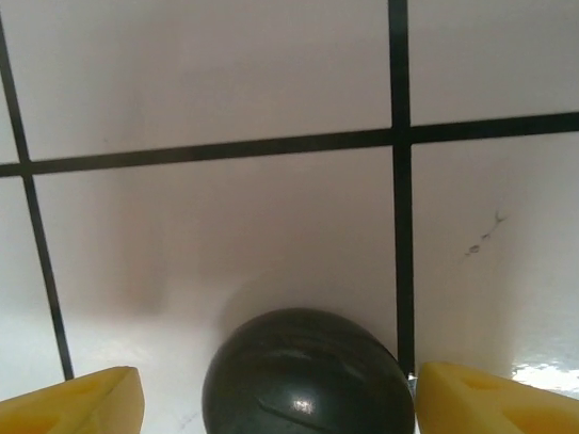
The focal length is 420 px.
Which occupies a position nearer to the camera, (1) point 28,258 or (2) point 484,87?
(2) point 484,87

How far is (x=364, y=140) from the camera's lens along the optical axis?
94 mm

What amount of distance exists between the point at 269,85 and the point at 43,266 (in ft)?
0.274

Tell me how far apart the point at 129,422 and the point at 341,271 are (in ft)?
0.186

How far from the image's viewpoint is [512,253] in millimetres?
92

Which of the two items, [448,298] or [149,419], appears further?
[149,419]

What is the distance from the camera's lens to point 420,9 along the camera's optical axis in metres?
0.087

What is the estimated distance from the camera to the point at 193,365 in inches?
4.51

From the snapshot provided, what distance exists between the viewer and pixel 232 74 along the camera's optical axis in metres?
0.097

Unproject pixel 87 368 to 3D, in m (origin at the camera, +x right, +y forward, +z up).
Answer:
(-0.061, 0.123, -0.046)

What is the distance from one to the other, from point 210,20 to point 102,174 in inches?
1.87

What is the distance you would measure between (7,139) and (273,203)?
0.077 m

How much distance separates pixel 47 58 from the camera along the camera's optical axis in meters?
0.106

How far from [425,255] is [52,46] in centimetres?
10.5

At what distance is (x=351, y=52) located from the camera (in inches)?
3.59

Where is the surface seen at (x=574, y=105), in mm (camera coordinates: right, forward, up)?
(55, 85, 22)

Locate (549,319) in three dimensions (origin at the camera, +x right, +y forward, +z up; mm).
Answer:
(57, 94, -22)

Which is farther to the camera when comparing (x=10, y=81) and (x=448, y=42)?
(x=10, y=81)

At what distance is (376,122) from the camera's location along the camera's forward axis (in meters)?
0.093

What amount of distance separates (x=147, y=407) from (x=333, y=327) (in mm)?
66

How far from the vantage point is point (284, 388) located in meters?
0.086
